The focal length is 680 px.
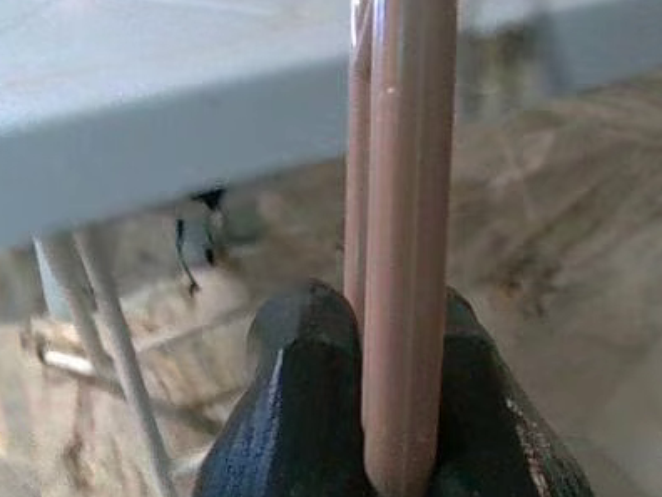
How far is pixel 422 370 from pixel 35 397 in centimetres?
113.5

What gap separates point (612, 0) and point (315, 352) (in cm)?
26.8

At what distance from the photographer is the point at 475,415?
0.204 feet

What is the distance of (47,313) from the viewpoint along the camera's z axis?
3.951 ft

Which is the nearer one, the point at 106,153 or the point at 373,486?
the point at 373,486

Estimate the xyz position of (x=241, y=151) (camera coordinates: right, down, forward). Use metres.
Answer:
(-0.031, -0.033, 0.233)

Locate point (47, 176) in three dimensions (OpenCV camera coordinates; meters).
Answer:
(-0.089, -0.023, 0.209)

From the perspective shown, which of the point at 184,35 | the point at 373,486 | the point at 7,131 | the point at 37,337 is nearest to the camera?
the point at 373,486

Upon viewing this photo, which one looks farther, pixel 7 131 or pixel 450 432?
pixel 7 131

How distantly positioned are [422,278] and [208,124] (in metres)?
0.177

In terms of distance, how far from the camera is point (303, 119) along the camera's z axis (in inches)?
9.34

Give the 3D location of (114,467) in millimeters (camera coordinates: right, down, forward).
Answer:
(-315, 319, 961)

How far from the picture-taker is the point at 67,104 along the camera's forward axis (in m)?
0.217

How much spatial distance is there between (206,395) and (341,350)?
1.033 metres

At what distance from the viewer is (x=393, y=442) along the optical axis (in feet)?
0.199

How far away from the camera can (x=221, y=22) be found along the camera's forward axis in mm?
271

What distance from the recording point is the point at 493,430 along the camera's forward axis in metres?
0.061

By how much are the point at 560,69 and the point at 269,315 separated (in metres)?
0.243

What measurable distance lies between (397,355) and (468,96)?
22.3cm

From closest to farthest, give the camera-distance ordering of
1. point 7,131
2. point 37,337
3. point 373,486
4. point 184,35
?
point 373,486
point 7,131
point 184,35
point 37,337

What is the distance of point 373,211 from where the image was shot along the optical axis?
0.060 metres

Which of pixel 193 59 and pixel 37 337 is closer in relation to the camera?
pixel 193 59

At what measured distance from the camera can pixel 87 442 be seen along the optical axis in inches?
39.12
